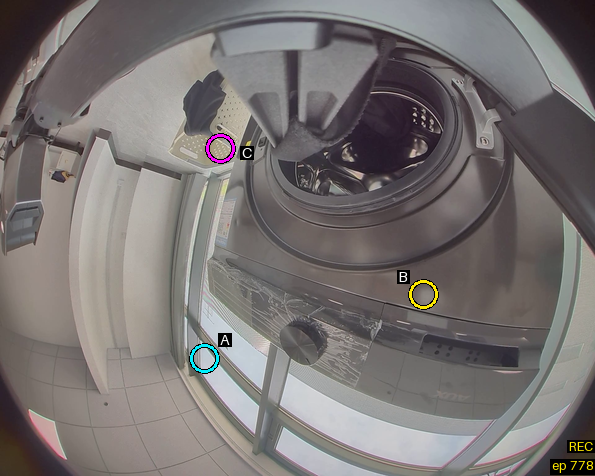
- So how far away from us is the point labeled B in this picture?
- 0.123 m.
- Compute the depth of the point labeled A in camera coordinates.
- 1.665 m.
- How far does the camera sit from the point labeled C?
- 0.746 m.
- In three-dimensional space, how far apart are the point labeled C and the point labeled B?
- 0.977 m.
